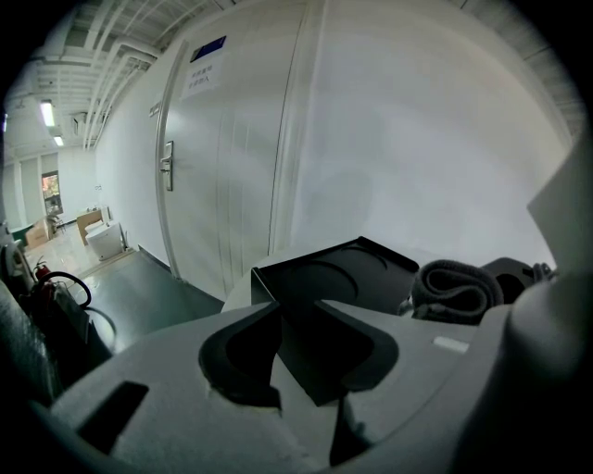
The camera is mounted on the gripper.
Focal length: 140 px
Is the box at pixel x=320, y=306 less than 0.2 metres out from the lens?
Yep.
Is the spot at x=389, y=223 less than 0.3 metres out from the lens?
Nope.
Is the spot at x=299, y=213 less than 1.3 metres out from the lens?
Yep.
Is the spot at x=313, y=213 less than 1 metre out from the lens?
Yep.
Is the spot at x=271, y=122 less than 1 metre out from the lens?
Yep.
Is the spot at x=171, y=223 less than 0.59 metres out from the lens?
Nope.
